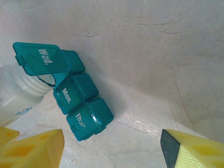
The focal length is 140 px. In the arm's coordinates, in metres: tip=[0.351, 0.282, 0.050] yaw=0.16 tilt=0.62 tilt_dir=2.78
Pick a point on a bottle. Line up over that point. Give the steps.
Bottle: pixel (17, 92)
Where the gripper would land: (133, 117)
Error right in the image ≈ -0.073 m
Error up in the image ≈ 0.027 m
Image right, in the arm's axes = (cos(yaw), sin(yaw)) = (cos(0.16), sin(0.16)) = (0.987, 0.159)
Image up, in the arm's axes = (-sin(yaw), cos(yaw)) = (-0.159, 0.987)
Move = error right × image right + error up × image up = -0.073 × (0.987, 0.159) + 0.027 × (-0.159, 0.987) = (-0.076, 0.015) m
Target = tip + move = (0.351, 0.282) + (-0.076, 0.015) = (0.275, 0.297) m
Length of the move = √((-0.076)² + 0.015²) = 0.077 m
Lined up before moving (within 0.02 m)? 0.077 ≥ 0.02, so no
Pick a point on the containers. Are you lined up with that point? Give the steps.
Containers: pixel (82, 101)
Where the gripper would land: (133, 117)
Error right in the image ≈ -0.039 m
Error up in the image ≈ 0.015 m
Image right, in the arm's axes = (cos(yaw), sin(yaw)) = (cos(0.16), sin(0.16)) = (0.987, 0.159)
Image up, in the arm's axes = (-sin(yaw), cos(yaw)) = (-0.159, 0.987)
Move = error right × image right + error up × image up = -0.039 × (0.987, 0.159) + 0.015 × (-0.159, 0.987) = (-0.041, 0.009) m
Target = tip + move = (0.351, 0.282) + (-0.041, 0.009) = (0.310, 0.291) m
Length of the move = √((-0.041)² + 0.009²) = 0.042 m
Lined up (within 0.02 m)? 0.042 ≥ 0.02, so no
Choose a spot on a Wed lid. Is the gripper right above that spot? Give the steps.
Wed lid: pixel (42, 59)
Where the gripper would land: (133, 117)
Error right in the image ≈ -0.056 m
Error up in the image ≈ 0.053 m
Image right, in the arm's axes = (cos(yaw), sin(yaw)) = (cos(0.16), sin(0.16)) = (0.987, 0.159)
Image up, in the arm's axes = (-sin(yaw), cos(yaw)) = (-0.159, 0.987)
Move = error right × image right + error up × image up = -0.056 × (0.987, 0.159) + 0.053 × (-0.159, 0.987) = (-0.064, 0.043) m
Target = tip + move = (0.351, 0.282) + (-0.064, 0.043) = (0.287, 0.325) m
Length of the move = √((-0.064)² + 0.043²) = 0.077 m
Lined up (within 0.02 m)? 0.077 ≥ 0.02, so no
